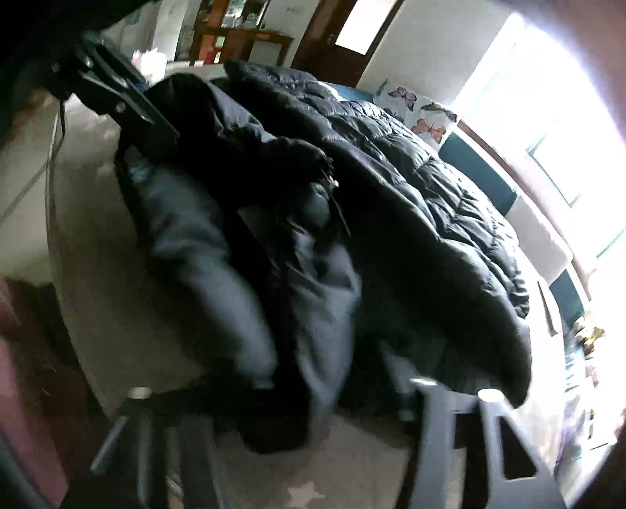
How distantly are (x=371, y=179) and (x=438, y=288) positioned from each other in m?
0.080

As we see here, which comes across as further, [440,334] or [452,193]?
[452,193]

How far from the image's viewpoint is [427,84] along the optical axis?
50.94 inches

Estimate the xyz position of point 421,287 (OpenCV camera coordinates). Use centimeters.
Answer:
(6.7, 1.1, 13.8)

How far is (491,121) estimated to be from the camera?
1.502 meters

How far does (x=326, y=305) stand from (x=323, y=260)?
2.1 centimetres

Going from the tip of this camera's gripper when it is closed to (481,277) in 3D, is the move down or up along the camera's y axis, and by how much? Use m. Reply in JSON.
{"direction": "up", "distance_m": 0.032}

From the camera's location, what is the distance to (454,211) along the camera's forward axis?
0.180 meters

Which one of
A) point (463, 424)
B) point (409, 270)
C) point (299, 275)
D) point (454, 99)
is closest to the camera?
point (463, 424)

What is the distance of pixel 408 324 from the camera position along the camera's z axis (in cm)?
13.5

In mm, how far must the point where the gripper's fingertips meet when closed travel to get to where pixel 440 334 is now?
80

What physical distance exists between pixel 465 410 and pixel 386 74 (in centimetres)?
219.0

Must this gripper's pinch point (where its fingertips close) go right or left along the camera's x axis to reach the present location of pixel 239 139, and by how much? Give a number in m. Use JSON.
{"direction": "left", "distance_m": 0.044}

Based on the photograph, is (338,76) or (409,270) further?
(338,76)

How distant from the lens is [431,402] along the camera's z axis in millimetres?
61

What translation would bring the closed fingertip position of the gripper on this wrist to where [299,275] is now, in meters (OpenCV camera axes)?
(-0.007, -0.034, -0.031)

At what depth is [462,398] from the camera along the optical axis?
0.203 feet

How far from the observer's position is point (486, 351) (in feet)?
0.400

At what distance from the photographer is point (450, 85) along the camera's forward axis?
118.9 cm

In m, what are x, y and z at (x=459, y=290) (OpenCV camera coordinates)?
(0.089, 0.013, 0.127)

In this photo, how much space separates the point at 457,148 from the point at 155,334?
193.1 centimetres

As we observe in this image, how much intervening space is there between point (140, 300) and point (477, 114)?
8.871 ft

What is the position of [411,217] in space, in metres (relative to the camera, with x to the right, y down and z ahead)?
(0.060, -0.032, 0.137)

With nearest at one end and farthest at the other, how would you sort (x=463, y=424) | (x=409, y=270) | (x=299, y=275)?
(x=463, y=424) → (x=299, y=275) → (x=409, y=270)

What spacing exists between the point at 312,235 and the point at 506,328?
135mm

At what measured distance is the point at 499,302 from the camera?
4.63 inches

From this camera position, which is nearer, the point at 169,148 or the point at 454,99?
the point at 169,148
